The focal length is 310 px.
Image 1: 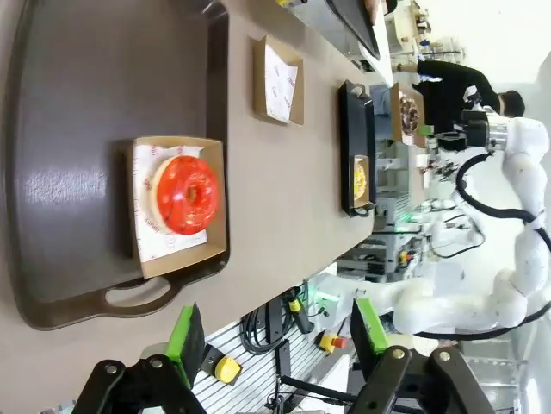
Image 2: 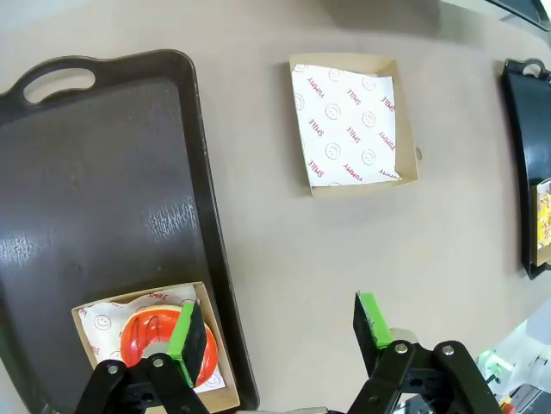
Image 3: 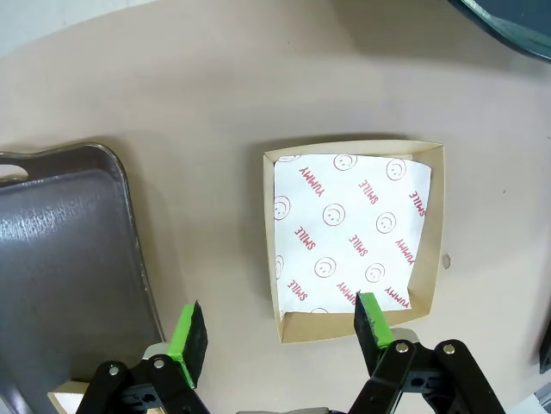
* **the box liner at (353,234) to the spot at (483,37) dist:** 22.3 cm
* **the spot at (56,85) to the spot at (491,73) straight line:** 37.4 cm
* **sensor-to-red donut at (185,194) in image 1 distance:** 33.7 cm
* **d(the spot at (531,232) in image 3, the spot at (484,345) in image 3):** 14.6 cm
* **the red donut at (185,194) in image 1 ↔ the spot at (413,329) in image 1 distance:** 83.1 cm
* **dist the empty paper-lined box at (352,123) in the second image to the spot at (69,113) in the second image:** 30.1 cm
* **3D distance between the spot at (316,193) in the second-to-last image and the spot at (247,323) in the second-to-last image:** 15.4 cm
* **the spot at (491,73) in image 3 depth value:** 21.8 cm
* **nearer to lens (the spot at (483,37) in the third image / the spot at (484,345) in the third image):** the spot at (483,37) in the third image
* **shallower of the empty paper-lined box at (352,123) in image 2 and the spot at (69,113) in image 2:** the spot at (69,113) in image 2
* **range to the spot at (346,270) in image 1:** 277.6 cm
